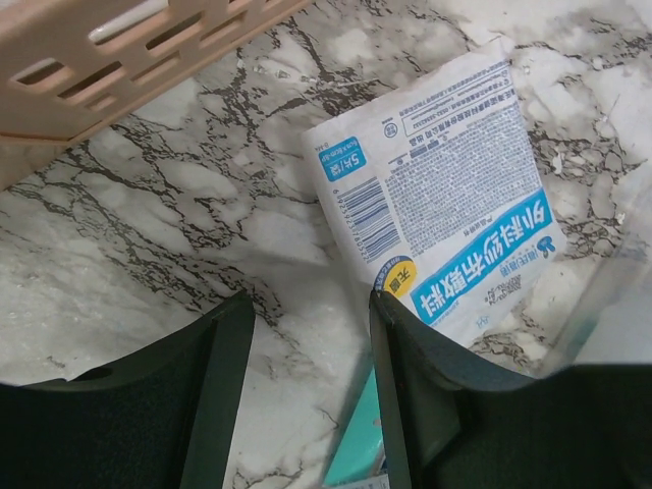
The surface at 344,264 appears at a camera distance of 163 millimetres.
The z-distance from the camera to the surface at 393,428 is 99 millimetres.
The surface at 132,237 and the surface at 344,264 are 79 millimetres apart.
